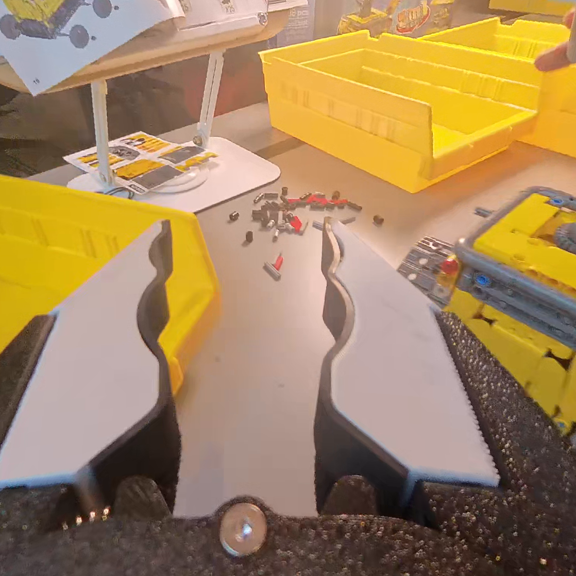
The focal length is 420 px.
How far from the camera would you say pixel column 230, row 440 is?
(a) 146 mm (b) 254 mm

b

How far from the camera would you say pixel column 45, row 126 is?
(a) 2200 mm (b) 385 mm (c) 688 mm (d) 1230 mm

a

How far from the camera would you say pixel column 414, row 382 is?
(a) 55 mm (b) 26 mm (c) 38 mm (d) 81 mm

d

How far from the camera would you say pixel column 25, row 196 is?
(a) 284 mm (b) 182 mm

a

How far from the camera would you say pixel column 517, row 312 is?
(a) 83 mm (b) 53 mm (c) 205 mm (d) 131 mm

c

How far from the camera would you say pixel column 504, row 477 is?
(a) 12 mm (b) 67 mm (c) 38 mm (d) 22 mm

b

